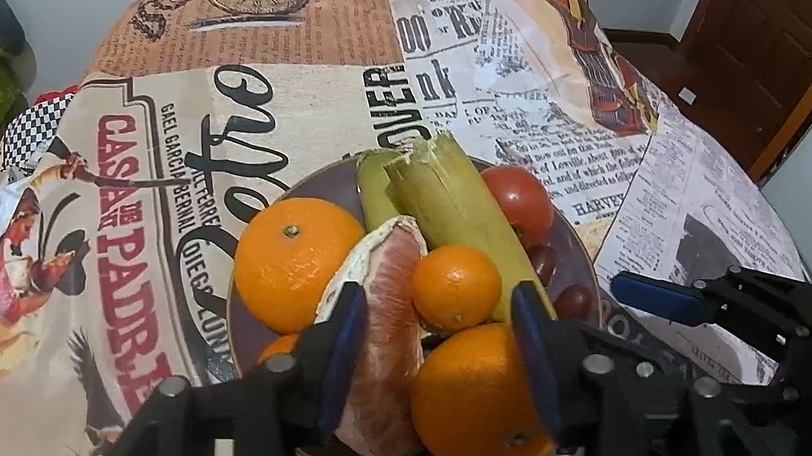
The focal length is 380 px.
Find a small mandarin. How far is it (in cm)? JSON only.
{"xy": [456, 288], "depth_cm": 13.3}
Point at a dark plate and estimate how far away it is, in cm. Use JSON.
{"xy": [583, 266], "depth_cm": 19.9}
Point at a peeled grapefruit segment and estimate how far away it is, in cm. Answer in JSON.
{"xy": [385, 340], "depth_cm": 13.2}
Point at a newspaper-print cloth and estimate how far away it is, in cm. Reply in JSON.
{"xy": [267, 106], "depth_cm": 29.8}
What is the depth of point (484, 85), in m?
0.354
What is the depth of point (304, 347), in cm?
8.5
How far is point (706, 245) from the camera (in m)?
0.241
